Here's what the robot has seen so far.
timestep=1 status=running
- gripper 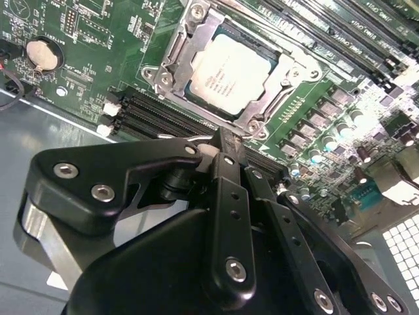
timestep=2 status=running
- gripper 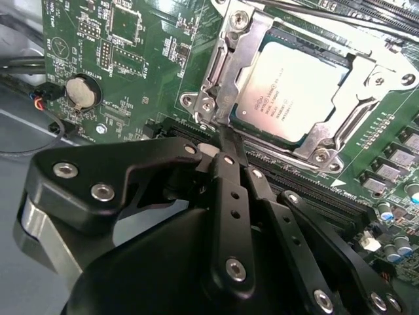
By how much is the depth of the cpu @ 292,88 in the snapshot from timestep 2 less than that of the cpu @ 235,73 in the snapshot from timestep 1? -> 0.037 metres
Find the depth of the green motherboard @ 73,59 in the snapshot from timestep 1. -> Around 0.177 metres
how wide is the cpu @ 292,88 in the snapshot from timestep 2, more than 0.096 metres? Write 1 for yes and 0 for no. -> 0
